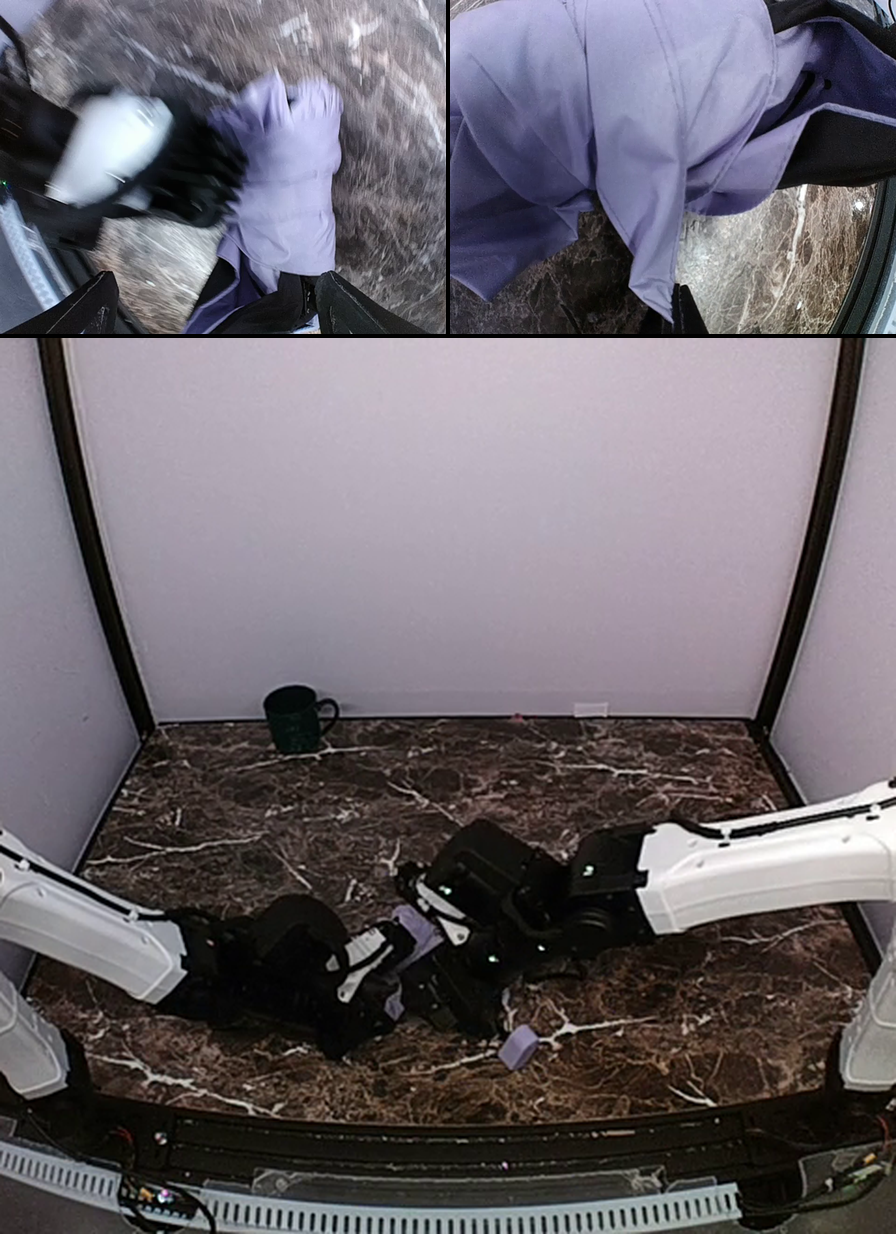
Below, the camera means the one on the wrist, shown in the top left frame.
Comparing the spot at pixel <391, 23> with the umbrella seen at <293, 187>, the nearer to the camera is the umbrella seen at <293, 187>.
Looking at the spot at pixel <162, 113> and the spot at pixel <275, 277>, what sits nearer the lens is the spot at pixel <162, 113>.
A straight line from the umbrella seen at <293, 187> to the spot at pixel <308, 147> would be 24 millimetres long.
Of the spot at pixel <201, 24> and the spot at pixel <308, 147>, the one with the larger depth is the spot at pixel <201, 24>.
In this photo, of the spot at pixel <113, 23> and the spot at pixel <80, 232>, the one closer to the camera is the spot at pixel <80, 232>.
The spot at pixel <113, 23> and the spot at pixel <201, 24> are 125 millimetres apart.
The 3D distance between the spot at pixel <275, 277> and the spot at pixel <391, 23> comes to 288 millimetres.
